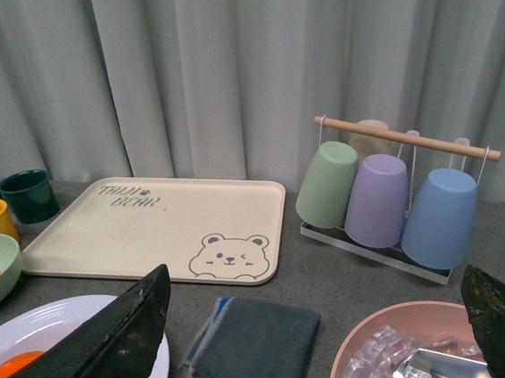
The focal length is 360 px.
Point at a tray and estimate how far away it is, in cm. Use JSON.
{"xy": [212, 229], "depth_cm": 59.0}
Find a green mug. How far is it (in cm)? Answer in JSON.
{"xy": [26, 190], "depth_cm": 58.7}
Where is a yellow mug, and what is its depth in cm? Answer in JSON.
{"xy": [3, 220], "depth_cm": 53.4}
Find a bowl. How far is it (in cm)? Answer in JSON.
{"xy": [6, 247], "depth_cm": 49.1}
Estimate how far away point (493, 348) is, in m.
0.09
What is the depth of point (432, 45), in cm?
58.6
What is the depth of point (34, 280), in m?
0.50
